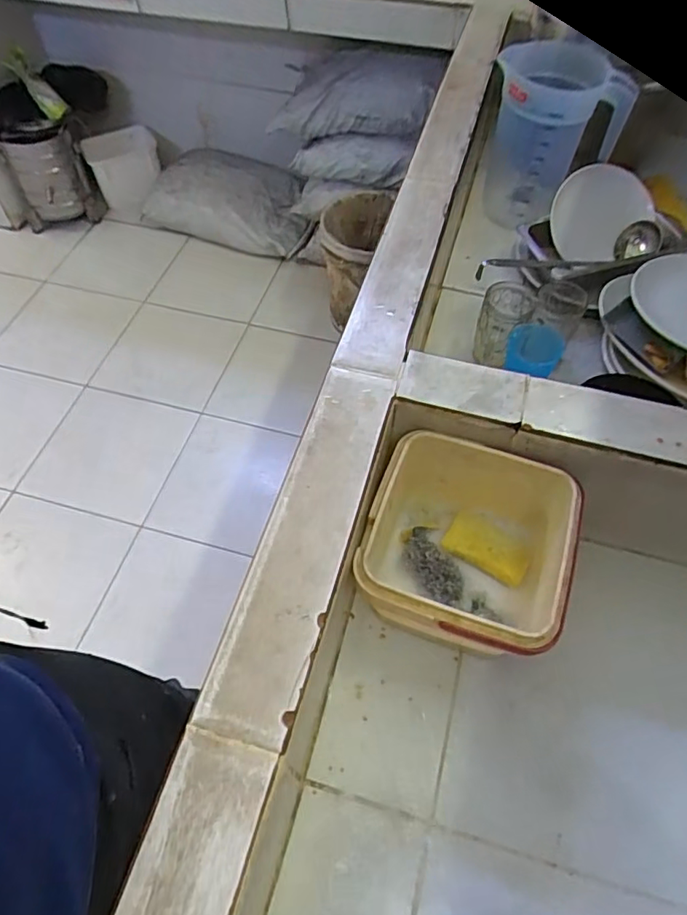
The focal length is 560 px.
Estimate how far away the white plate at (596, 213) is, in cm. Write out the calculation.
Edges: (549, 213), (656, 213)
Physical size: about 18.8 cm
Size in the image = 656 - 549 = 107 px
Depth = focal length * physical size / size in the image = 560 * 18.8 / 107 = 98.4 cm
